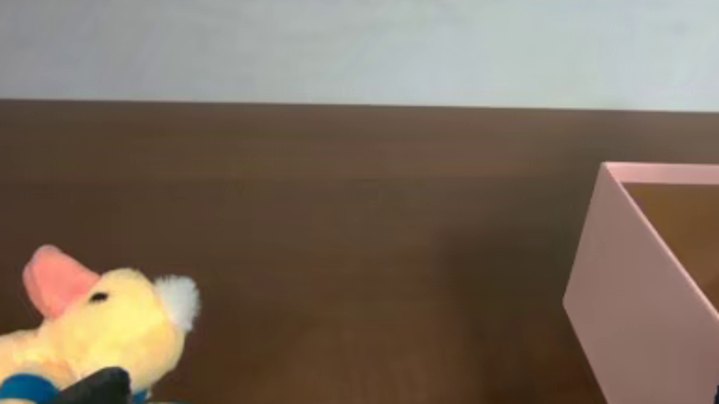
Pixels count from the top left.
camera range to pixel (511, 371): 331 mm
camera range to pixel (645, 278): 275 mm
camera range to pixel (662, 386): 259 mm
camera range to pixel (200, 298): 376 mm
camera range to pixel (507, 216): 462 mm
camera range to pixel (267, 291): 384 mm
